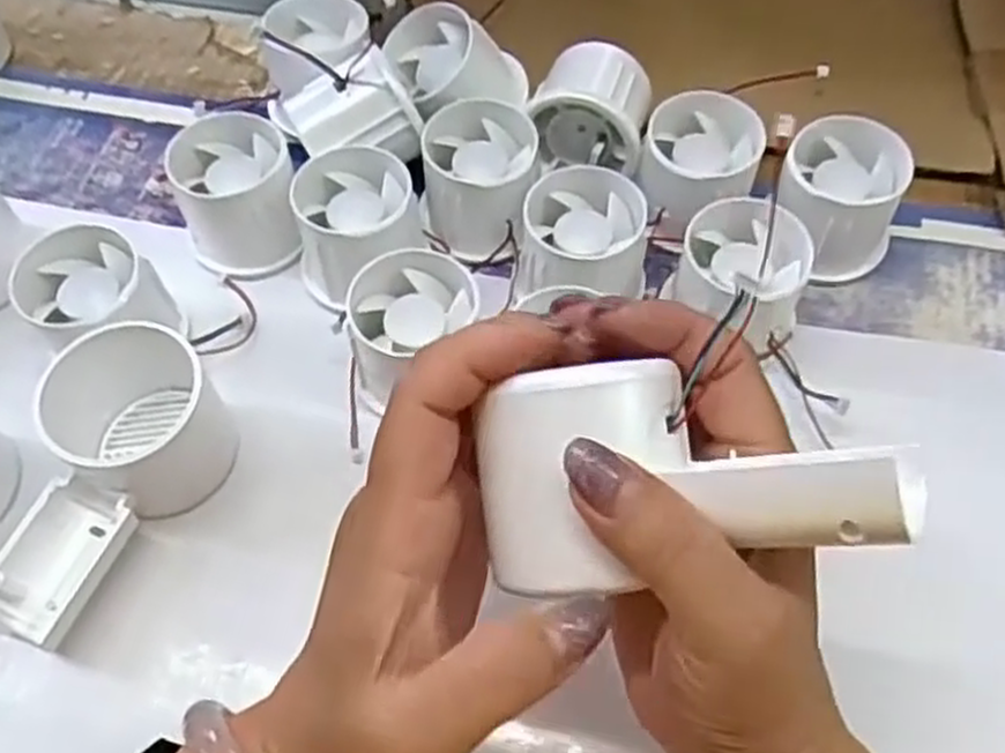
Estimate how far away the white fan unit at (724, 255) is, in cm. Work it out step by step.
Edges: (685, 230), (801, 296)
Real size ≈ 5.5 cm
Size in the image = sqrt((801 - 685)^2 + (296 - 230)^2) = 133 px
Focal length ≈ 910 px
Distance from the camera = focal length * real size / size in the image = 910 * 5.5 / 133 = 37.6 cm
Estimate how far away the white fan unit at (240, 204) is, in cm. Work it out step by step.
Edges: (232, 111), (233, 277)
Real size ≈ 7.5 cm
Size in the image = sqrt((233 - 232)^2 + (277 - 111)^2) = 166 px
Distance from the camera = focal length * real size / size in the image = 910 * 7.5 / 166 = 41.1 cm
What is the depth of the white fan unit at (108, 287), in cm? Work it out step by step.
Edges: (8, 298), (173, 299)
Real size ≈ 6.9 cm
Size in the image = sqrt((173 - 8)^2 + (299 - 298)^2) = 165 px
Distance from the camera = focal length * real size / size in the image = 910 * 6.9 / 165 = 38.1 cm
